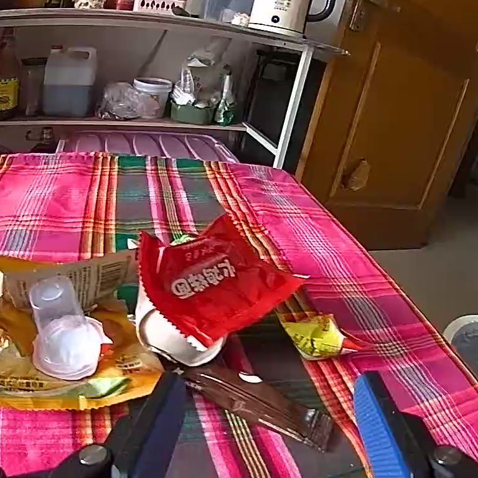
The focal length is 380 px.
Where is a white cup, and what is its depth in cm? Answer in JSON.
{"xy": [173, 344], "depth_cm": 20.5}
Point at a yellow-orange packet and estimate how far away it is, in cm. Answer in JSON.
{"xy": [16, 346], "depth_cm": 17.5}
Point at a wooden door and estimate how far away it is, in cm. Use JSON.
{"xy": [404, 58], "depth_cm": 105.4}
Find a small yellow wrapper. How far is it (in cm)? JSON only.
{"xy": [313, 338], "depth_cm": 22.0}
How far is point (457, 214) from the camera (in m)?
2.388
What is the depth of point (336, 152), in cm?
119.6
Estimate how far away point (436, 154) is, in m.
1.390
